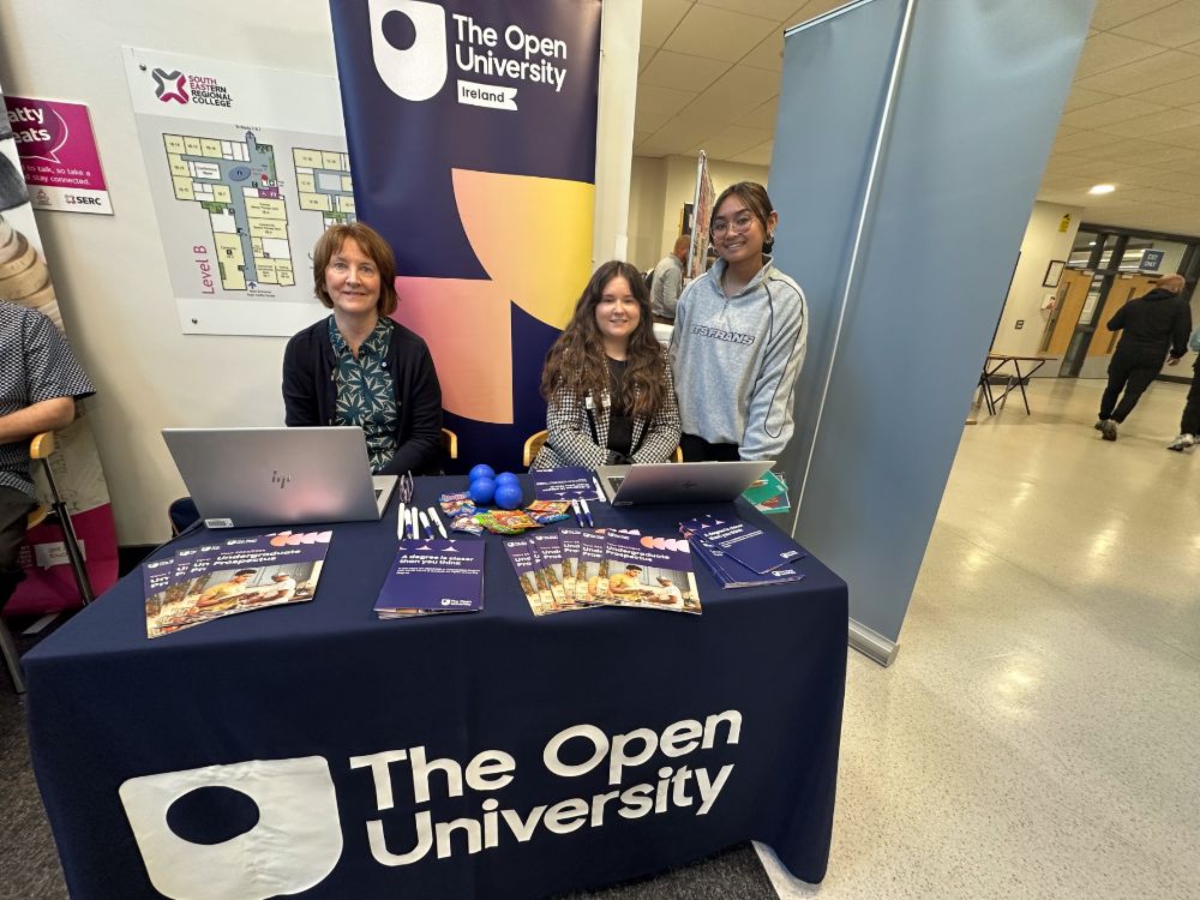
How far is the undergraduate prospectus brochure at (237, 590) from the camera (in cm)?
81.9
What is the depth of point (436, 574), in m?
0.85
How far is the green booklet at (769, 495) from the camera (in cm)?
150.4
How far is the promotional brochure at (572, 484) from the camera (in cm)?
122.9
